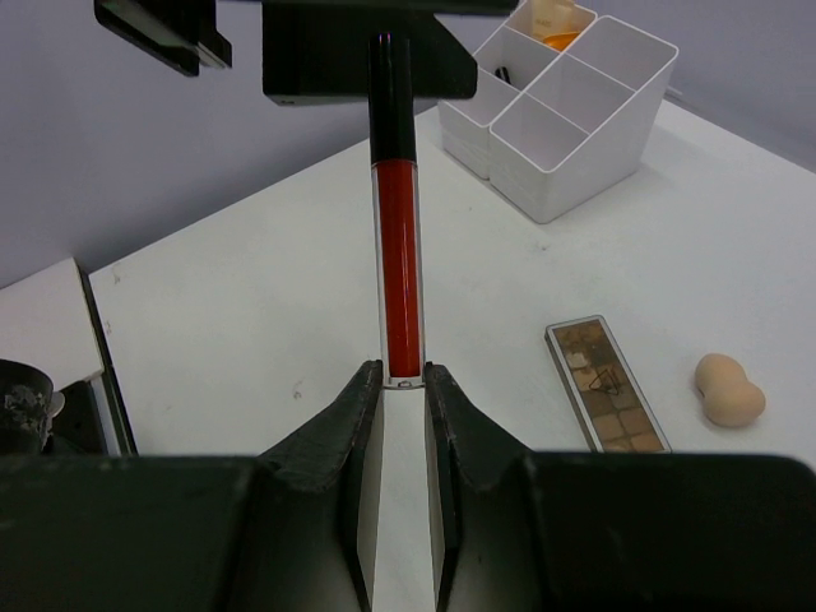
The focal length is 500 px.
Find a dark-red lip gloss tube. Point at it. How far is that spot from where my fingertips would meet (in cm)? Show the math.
Where the fingertips would meet: pixel (403, 374), depth ≈ 14.9 cm
Dark-red lip gloss tube: pixel (389, 94), depth ≈ 14.4 cm
Ahead = object depth - fingertip depth = 14.4 - 14.9 = -0.5 cm
Right of the fingertips ≈ -0.4 cm
Down from the fingertips ≈ -8.1 cm
Total distance = √(ahead² + right² + down²) = √((-0.5)² + (-0.4)² + (-8.1)²) = 8.1 cm
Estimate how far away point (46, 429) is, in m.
0.334
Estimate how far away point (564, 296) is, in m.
0.461
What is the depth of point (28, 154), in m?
0.491
